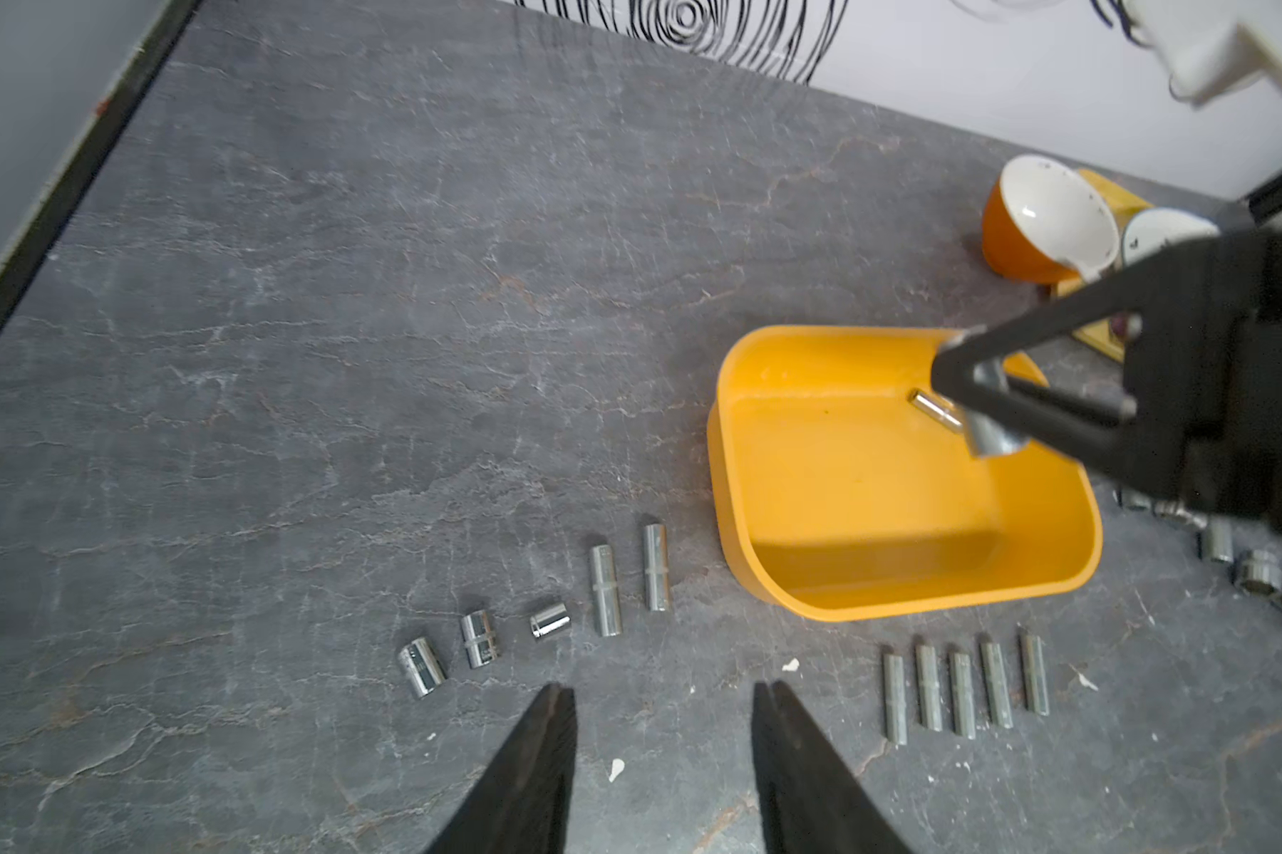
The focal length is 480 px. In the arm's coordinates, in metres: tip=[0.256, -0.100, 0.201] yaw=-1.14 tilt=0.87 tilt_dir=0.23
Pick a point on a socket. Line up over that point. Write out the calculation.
Socket: at (993, 432)
Spot straight below the gripper: (584, 658)
Gap right in the image ≈ 0.136 m
Gap up in the image ≈ 0.077 m
Image right, in the arm's axes = (cos(yaw), sin(yaw)) = (cos(-1.14), sin(-1.14)) = (0.418, -0.909)
Image up, in the arm's axes = (-sin(yaw), cos(yaw)) = (0.909, 0.418)
Move = gap right · image right + gap up · image up = 0.136 · (0.418, -0.909) + 0.077 · (0.909, 0.418) = (0.127, -0.091) m
Target = tip + move = (0.256, -0.100) + (0.127, -0.091) = (0.383, -0.191) m
Distance to move = √(0.127² + (-0.091)²) = 0.156 m
Already lined up (within 0.02 m)? 0.156 ≥ 0.02, so no
